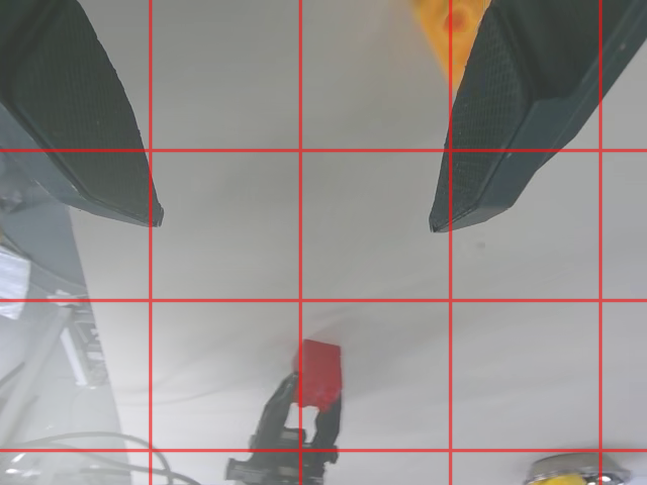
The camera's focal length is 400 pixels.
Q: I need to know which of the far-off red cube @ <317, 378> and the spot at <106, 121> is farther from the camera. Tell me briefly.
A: The far-off red cube @ <317, 378>.
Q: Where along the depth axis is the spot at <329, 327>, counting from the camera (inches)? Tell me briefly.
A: Roughly 12 in from the viewpoint.
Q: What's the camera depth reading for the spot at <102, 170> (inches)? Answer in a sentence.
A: The depth is 3 in.
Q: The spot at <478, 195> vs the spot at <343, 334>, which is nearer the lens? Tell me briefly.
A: The spot at <478, 195>, by the look of it.
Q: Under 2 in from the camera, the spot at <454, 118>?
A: nope
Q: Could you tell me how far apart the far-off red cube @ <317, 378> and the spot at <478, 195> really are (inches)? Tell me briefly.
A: Around 10 in.
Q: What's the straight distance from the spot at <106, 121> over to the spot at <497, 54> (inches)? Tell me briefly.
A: About 3 in, straight-line.
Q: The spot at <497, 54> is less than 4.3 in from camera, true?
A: yep
